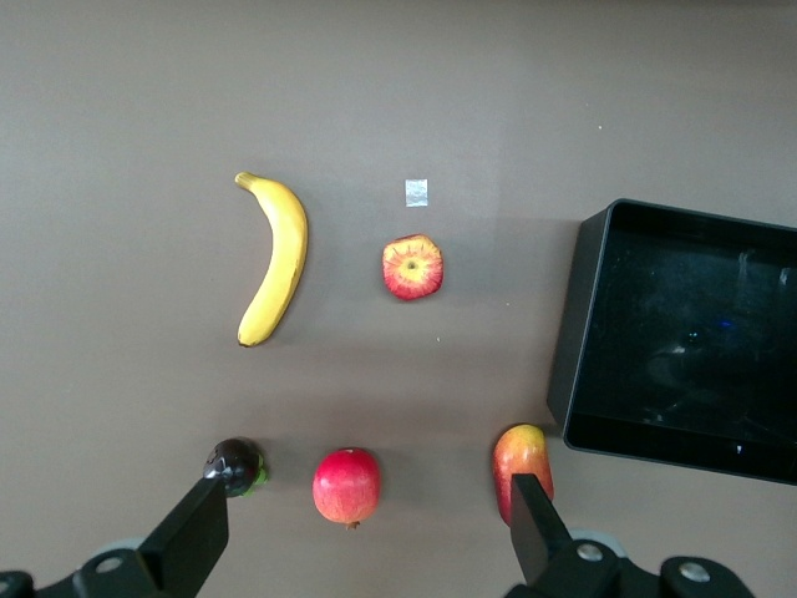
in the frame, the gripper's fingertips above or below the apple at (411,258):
Below.
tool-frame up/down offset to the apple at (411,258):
80 mm up.
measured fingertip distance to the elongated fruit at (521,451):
405 mm.
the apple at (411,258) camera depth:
490 mm.
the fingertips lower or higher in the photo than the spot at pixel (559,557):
Higher.
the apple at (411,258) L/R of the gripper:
Right.
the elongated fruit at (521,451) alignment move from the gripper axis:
141 mm right / 132 mm down.
